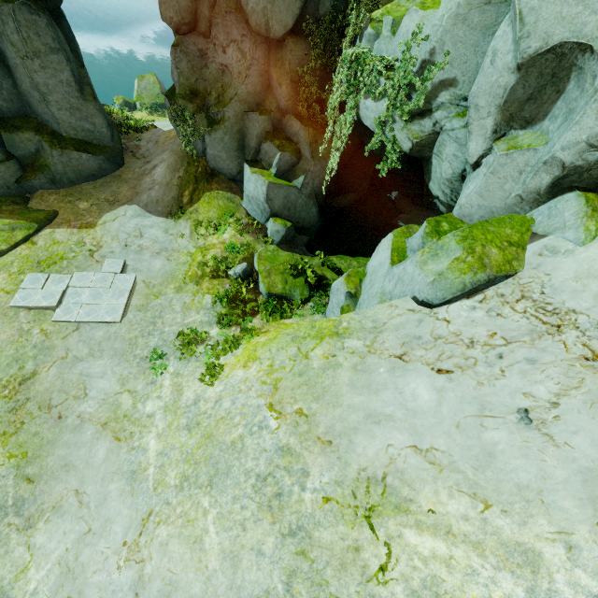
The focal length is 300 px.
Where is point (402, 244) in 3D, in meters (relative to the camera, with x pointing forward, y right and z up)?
(8.73, 3.02, 1.60)

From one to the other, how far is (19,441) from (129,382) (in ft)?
10.6

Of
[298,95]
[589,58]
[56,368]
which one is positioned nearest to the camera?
[589,58]

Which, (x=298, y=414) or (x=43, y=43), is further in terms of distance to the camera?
(x=43, y=43)

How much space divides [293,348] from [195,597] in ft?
17.2

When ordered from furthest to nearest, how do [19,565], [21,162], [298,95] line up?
[21,162]
[298,95]
[19,565]

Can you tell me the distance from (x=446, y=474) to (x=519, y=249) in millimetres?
4708

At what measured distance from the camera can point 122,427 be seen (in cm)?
929

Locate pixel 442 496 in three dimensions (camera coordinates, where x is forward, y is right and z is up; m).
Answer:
(4.91, 2.35, -3.24)

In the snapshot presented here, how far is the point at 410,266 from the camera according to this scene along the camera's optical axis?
23.6ft

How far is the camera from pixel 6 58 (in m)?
13.2

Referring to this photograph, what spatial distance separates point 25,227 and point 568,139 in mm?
18972

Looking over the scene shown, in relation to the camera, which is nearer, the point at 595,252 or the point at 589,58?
the point at 589,58

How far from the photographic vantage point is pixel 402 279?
7.50 m

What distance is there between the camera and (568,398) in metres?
4.84

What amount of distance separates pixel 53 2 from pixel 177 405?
58.7 feet

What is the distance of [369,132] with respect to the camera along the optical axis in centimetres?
1041

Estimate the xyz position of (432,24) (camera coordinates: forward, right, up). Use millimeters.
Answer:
(6816, 3035, 6252)

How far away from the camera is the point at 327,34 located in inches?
444

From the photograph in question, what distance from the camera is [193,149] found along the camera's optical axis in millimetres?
14336

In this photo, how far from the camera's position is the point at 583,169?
554 cm

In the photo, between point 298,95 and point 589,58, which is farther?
point 298,95

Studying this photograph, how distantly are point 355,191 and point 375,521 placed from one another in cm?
1434
